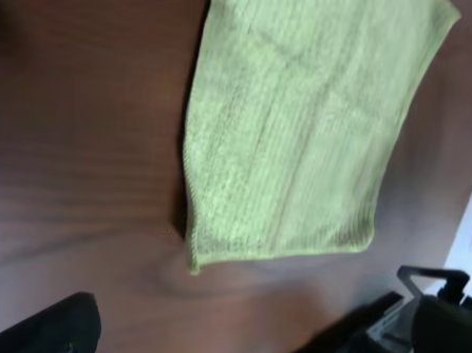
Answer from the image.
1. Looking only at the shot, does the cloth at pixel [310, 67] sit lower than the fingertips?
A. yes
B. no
B. no
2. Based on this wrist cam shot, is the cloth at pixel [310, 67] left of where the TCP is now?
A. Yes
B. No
B. No
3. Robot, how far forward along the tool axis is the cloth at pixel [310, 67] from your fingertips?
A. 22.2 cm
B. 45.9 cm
A. 22.2 cm
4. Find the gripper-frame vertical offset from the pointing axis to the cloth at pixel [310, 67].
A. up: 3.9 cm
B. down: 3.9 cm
A. up: 3.9 cm
